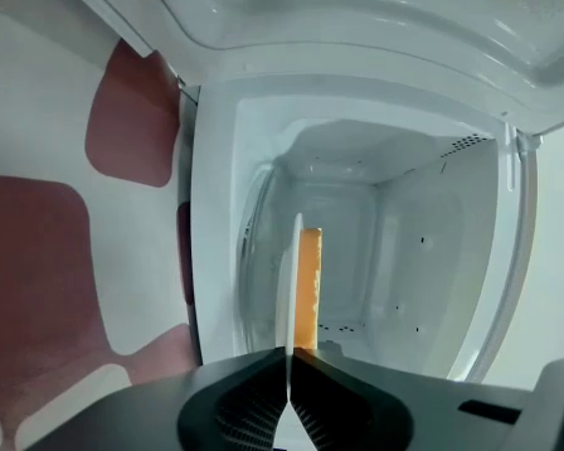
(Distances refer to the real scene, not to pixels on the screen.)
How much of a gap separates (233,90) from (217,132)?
2.7 cm

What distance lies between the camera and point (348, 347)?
0.915ft

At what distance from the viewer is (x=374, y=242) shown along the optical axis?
33.6 centimetres

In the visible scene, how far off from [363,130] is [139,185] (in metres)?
0.192

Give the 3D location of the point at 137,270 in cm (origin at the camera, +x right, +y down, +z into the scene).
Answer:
(-7.4, 2.1, 8.2)

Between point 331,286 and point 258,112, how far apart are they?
31.9 centimetres

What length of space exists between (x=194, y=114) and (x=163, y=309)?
0.432 ft

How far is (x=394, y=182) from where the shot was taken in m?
0.282

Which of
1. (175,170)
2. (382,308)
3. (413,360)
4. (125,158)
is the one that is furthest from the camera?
(382,308)

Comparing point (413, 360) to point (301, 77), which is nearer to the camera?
point (301, 77)

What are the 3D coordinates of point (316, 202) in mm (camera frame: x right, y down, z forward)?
(62, -42, 338)

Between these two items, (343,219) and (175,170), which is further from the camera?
(343,219)

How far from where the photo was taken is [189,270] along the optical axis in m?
0.124

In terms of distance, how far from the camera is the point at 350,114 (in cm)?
11.1

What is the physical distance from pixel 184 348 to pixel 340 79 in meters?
0.192

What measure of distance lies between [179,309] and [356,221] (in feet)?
1.042

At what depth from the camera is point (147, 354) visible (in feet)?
0.253

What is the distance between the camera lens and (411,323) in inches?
8.17

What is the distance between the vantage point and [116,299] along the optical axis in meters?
0.067

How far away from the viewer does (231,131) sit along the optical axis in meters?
0.109

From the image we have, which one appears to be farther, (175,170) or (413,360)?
(413,360)

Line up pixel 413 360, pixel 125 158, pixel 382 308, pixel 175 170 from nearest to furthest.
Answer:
1. pixel 125 158
2. pixel 175 170
3. pixel 413 360
4. pixel 382 308

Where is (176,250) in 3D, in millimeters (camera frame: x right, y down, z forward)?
(-68, 14, 113)
